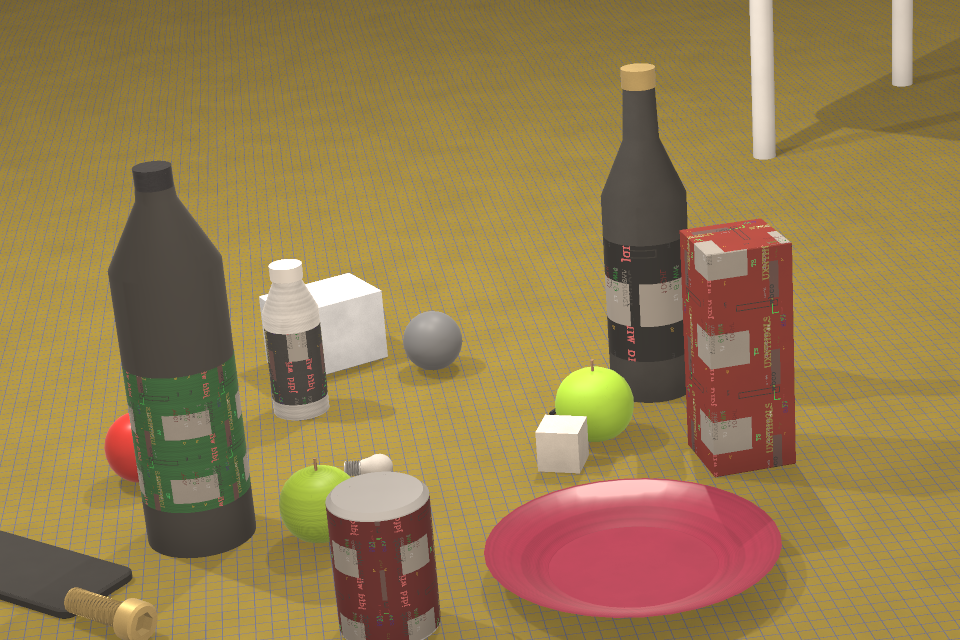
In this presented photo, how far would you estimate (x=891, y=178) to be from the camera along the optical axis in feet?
7.70

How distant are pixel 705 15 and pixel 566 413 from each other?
5.511 ft

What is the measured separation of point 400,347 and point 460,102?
939mm

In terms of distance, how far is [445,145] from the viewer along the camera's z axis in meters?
2.62

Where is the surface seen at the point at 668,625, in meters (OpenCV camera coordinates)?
(0.135, 0.219, 1.411)

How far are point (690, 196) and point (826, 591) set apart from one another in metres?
0.96

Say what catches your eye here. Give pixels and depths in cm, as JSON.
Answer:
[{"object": "bottle", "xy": [180, 375], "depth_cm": 150.7}]

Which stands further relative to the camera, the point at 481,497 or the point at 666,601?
the point at 481,497

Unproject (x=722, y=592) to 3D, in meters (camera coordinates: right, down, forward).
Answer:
(0.175, 0.196, 1.418)

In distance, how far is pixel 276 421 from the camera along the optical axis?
1804 millimetres

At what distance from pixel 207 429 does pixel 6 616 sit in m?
0.21

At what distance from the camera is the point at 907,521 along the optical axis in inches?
60.30

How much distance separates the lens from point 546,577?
148.0 cm

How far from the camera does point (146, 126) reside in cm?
283.2

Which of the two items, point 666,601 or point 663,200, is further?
point 663,200

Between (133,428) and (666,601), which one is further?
(133,428)

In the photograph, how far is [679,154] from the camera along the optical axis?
250.5cm

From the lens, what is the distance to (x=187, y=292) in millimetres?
1488
